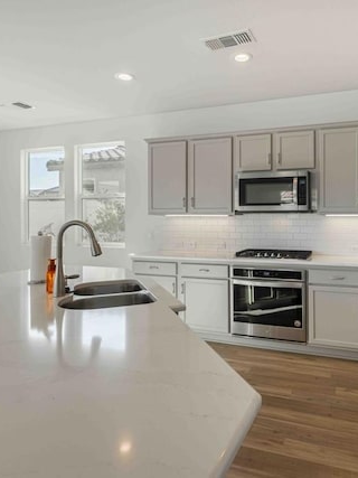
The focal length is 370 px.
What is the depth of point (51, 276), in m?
1.985
